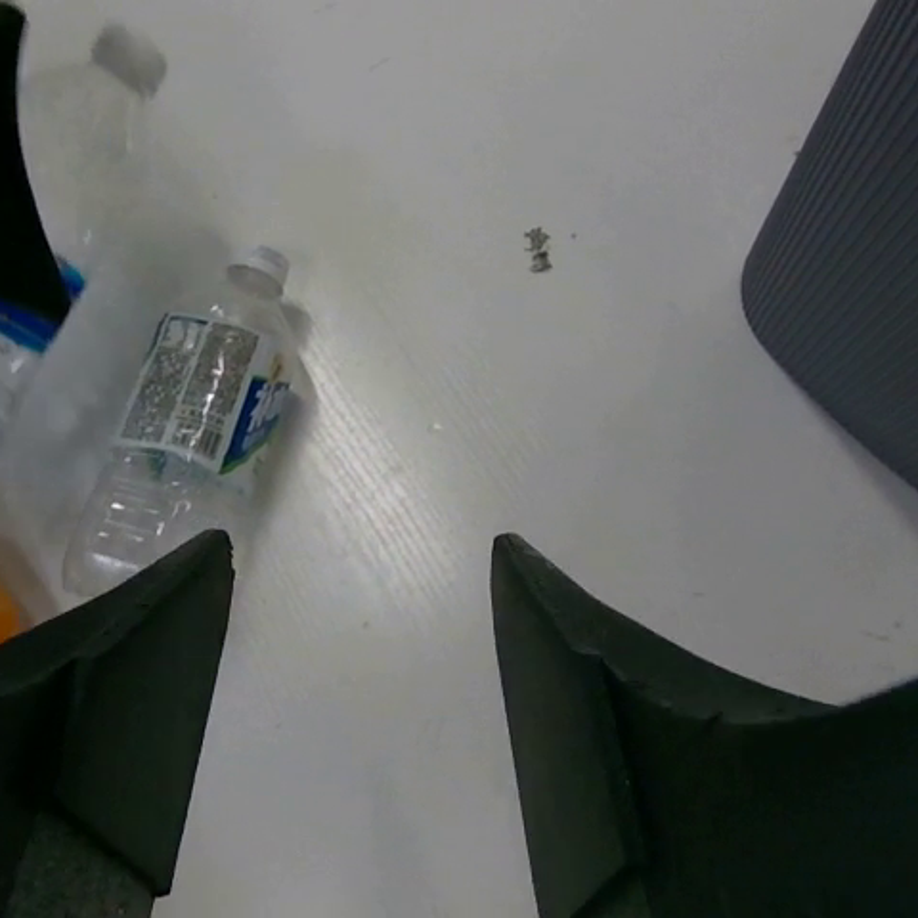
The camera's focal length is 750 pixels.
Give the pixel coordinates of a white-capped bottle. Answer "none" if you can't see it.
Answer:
(x=190, y=412)
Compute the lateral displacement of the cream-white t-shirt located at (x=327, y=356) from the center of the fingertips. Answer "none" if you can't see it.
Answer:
none
